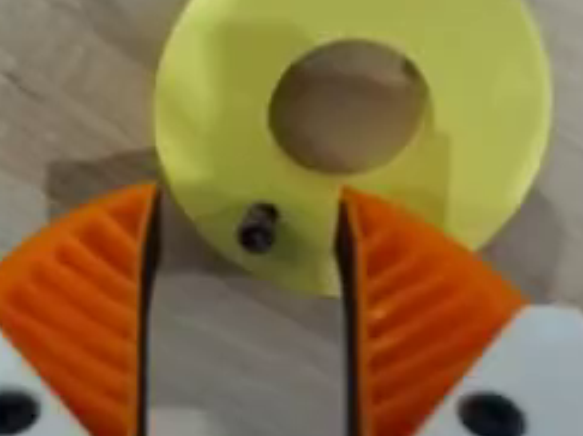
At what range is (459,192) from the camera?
0.21 metres

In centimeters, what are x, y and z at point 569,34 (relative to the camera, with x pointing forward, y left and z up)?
(21.5, -6.6, 4.4)

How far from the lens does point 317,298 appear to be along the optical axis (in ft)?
0.78

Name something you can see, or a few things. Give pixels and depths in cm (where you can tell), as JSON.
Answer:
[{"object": "flat yellow plastic ring", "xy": [356, 101]}, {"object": "small dark screw", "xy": [260, 231], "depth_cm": 20.4}]

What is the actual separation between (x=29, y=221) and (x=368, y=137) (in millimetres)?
90

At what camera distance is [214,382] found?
0.25 meters

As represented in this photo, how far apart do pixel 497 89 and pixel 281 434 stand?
116mm

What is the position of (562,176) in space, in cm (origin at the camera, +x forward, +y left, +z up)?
(22.8, -6.8, 1.1)

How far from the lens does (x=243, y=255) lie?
0.704ft

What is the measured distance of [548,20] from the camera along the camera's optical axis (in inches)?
8.40

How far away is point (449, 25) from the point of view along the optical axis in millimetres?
197

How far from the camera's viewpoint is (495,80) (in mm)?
202

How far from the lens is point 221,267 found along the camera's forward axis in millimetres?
234
